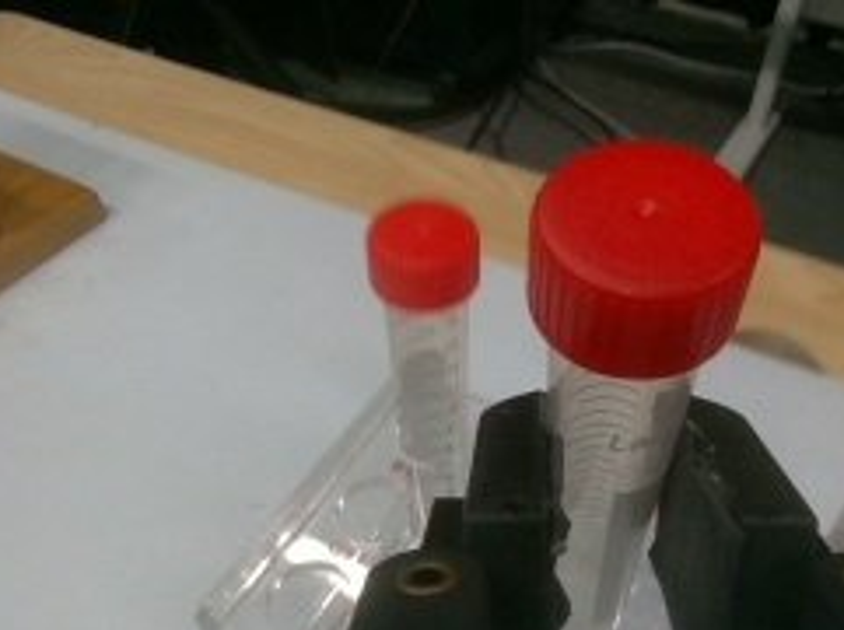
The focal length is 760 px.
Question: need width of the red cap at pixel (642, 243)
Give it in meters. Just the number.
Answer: 0.016

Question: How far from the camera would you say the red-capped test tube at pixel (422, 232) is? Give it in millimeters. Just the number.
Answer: 137

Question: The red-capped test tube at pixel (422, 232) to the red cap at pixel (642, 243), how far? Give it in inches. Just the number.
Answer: 3.5

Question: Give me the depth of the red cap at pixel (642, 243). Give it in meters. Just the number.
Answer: 0.054

